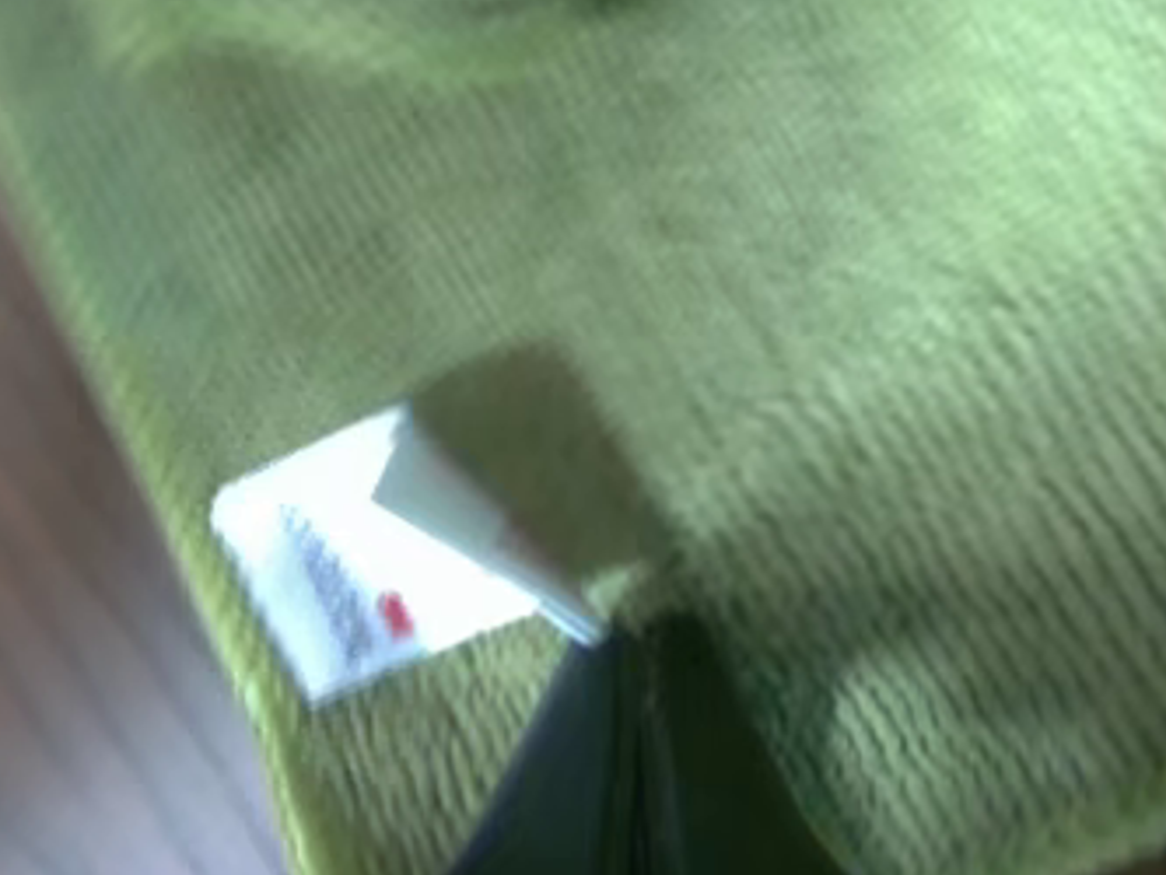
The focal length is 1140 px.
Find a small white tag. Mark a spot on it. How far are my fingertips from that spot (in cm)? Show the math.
Where the fingertips would meet: at (624, 706), depth ≈ 9.5 cm
Small white tag: at (376, 593), depth ≈ 10.7 cm
Ahead = object depth - fingertip depth = 10.7 - 9.5 = 1.2 cm
Right of the fingertips ≈ -2.3 cm
Down from the fingertips ≈ -0.6 cm
Total distance = sqrt(ahead^2 + right^2 + down^2) = sqrt(1.2^2 + (-2.3)^2 + (-0.6)^2) = 2.7 cm
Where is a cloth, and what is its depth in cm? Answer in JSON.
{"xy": [1038, 68], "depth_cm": 8.5}
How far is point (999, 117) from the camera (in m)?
0.086
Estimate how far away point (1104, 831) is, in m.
0.087
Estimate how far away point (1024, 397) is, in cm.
8.5
